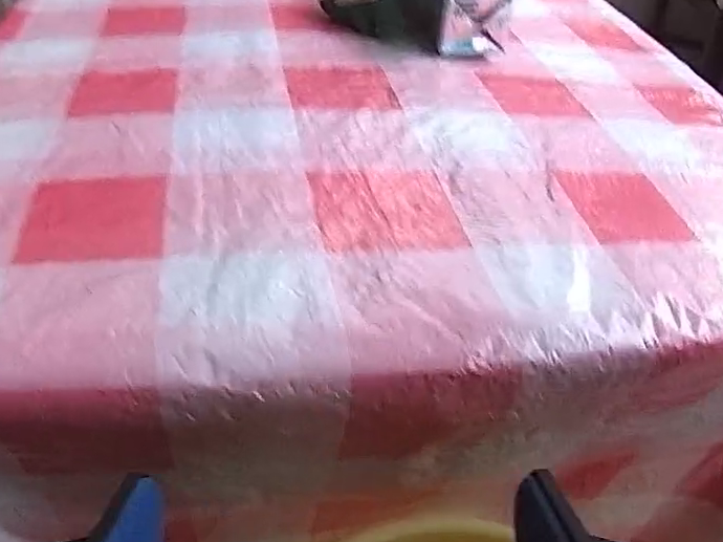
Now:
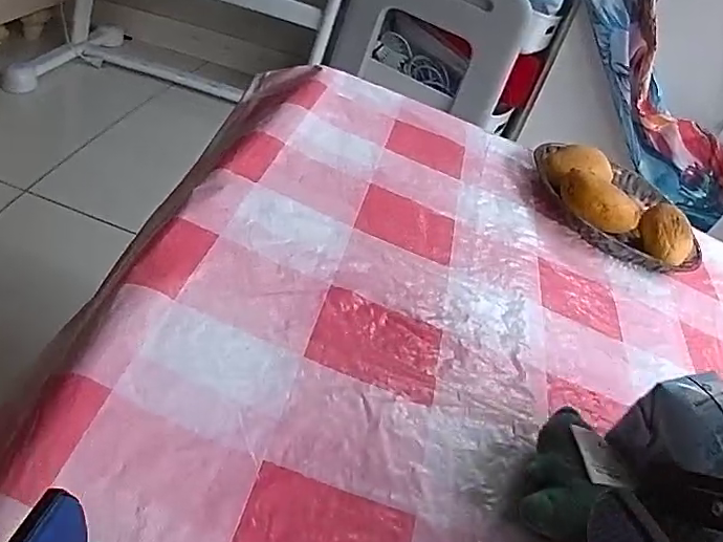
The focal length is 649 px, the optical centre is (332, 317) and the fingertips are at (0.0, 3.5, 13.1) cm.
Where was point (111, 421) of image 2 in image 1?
out of view
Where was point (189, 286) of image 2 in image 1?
out of view
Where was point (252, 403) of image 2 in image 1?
[23, 156]
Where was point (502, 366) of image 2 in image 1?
[238, 73]
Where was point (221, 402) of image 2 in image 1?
[0, 163]
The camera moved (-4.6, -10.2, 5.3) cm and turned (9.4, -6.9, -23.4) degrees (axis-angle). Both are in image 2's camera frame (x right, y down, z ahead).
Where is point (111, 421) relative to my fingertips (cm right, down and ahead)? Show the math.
In image 1: out of view, so can't triangulate
Depth by eye ≈ 20.5 cm
Right of the camera ≈ -7.3 cm
Down from the camera ≈ 3.5 cm
From the fingertips = (right, down, depth) - fingertips = (-7.3, 3.5, 20.5) - (0.0, 3.5, 13.1) = (-7.3, 0.0, 7.4) cm
Is that point where the fingertips would close? no
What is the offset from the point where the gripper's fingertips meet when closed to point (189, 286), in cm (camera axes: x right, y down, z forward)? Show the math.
In image 1: out of view, so can't triangulate
Depth by eye ≈ 26.7 cm
Right of the camera = (x - centre x) * depth / focal length = (189 - 332) * 26.7 / 649 = -5.9 cm
Down from the camera = (y - centre y) * depth / focal length = (286 - 317) * 26.7 / 649 = -1.3 cm
From the fingertips = (right, down, depth) - fingertips = (-5.9, -1.3, 26.7) - (0.0, 3.5, 13.1) = (-5.9, -4.8, 13.6) cm
Is that point where the fingertips would close? no
